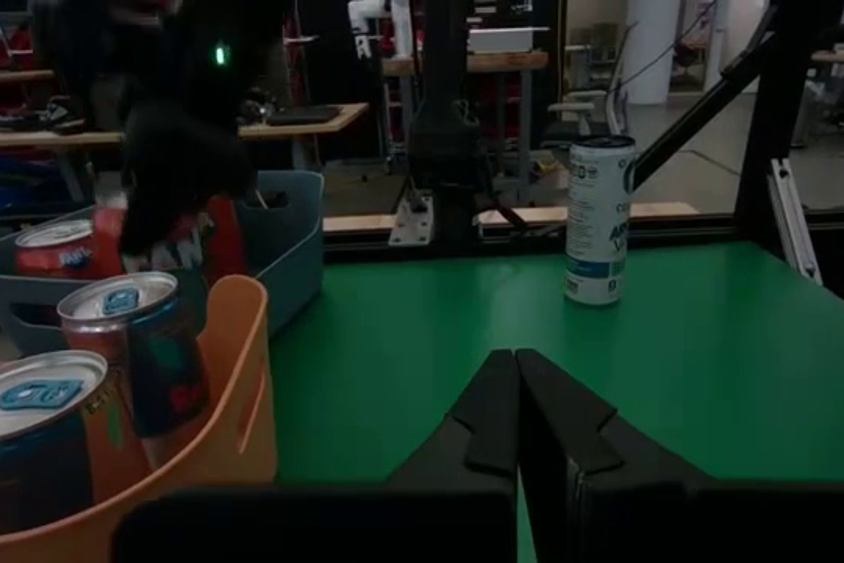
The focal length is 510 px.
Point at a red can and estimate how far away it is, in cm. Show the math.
Position in the image: (57, 243)
Edges: (16, 249), (92, 249)
Span in pixels = 92 - 16 = 76 px
Physical span ≈ 5.1 cm
Distance = focal length × physical span / span in pixels = 510 × 5.1 / 76 = 34.2 cm
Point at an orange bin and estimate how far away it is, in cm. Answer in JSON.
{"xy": [230, 455], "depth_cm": 20.8}
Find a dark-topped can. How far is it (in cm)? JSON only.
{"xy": [125, 315], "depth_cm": 23.1}
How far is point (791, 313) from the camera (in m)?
0.46
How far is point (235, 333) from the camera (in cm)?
29.9
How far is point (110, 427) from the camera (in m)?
0.19
